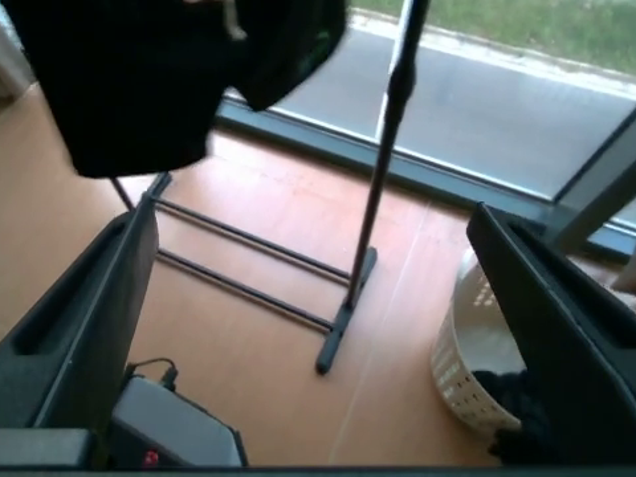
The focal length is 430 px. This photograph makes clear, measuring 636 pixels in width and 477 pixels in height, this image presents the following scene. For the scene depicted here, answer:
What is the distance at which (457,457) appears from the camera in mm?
1159

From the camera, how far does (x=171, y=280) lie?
128.4 cm

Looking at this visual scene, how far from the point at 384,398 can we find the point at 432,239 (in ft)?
1.623

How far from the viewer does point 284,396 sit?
1194mm

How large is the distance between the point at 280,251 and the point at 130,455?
2.242ft

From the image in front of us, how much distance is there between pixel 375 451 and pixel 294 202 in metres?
0.758

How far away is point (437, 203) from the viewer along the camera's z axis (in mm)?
1396

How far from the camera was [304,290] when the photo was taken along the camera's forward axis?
1283 mm

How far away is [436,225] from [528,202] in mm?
319

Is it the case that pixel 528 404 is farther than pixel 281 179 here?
No

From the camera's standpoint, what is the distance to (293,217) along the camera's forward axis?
1349mm

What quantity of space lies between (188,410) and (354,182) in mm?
857

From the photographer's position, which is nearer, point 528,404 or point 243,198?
point 528,404

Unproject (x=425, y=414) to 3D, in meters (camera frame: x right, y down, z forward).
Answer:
(0.297, 0.489, 1.205)

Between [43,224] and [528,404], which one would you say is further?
[43,224]

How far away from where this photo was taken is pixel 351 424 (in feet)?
3.834

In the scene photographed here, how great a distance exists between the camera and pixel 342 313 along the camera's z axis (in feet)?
4.114

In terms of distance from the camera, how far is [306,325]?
125.7cm

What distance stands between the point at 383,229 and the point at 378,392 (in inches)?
19.00

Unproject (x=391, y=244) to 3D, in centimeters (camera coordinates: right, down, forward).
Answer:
(22.2, 1.9, 133.3)

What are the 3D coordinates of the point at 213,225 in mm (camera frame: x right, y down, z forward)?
(-335, -39, 1342)
